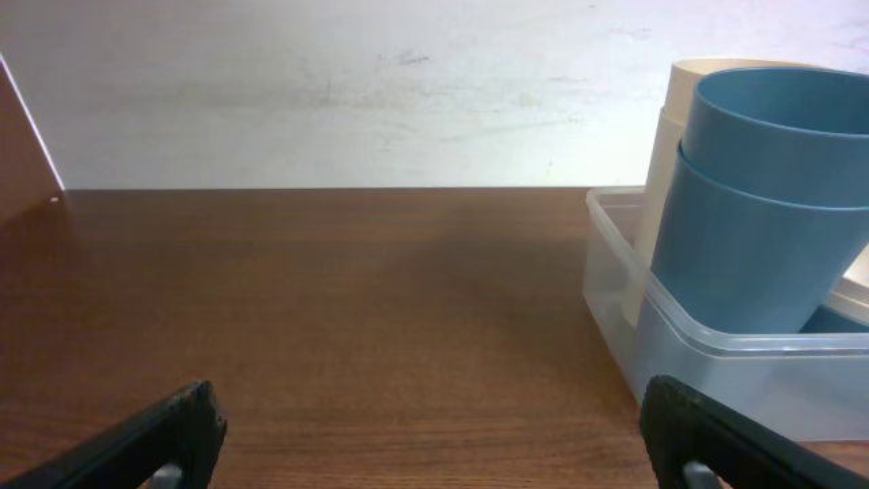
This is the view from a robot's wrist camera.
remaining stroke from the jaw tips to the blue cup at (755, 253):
103 millimeters
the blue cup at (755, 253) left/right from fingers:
right by 143 millimeters
